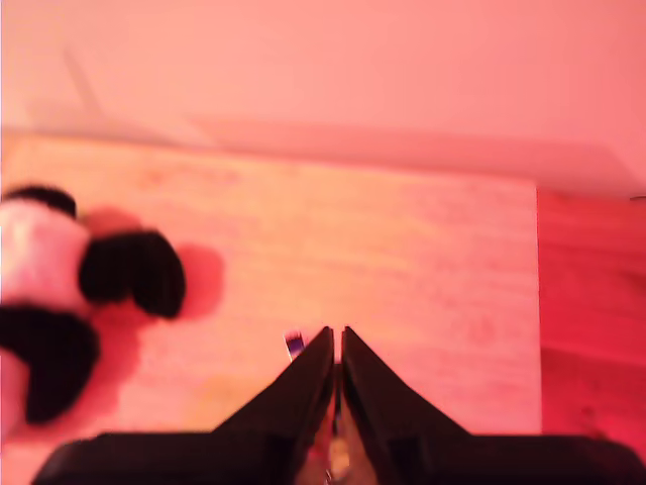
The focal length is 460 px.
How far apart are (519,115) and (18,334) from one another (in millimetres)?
458

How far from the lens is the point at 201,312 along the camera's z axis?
32.0 centimetres

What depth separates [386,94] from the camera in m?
0.47

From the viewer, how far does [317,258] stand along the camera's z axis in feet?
1.10

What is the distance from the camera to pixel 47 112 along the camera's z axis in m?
0.62

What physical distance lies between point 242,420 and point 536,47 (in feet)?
1.40

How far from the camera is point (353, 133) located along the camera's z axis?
0.53 metres

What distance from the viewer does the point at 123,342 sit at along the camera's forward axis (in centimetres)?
31.3

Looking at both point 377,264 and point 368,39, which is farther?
point 368,39

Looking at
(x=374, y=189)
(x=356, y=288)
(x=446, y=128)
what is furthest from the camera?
(x=446, y=128)

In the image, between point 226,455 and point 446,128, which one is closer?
point 226,455

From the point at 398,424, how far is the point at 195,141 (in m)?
0.58

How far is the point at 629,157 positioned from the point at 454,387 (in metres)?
0.36

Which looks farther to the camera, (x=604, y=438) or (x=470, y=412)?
(x=604, y=438)

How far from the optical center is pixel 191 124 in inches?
22.62

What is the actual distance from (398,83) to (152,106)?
302mm

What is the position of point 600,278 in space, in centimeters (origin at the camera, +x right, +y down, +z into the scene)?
(26.9, 3.6, 45.8)

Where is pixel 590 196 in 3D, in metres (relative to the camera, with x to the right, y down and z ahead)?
(0.293, -0.051, 0.516)

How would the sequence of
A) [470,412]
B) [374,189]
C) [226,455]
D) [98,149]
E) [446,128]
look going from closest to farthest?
[226,455] < [470,412] < [374,189] < [98,149] < [446,128]

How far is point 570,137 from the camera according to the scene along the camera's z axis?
0.47 meters

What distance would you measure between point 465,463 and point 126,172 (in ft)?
1.34

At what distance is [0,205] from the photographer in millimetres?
289

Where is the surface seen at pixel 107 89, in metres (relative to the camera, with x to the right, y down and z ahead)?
(-0.266, -0.184, 0.556)
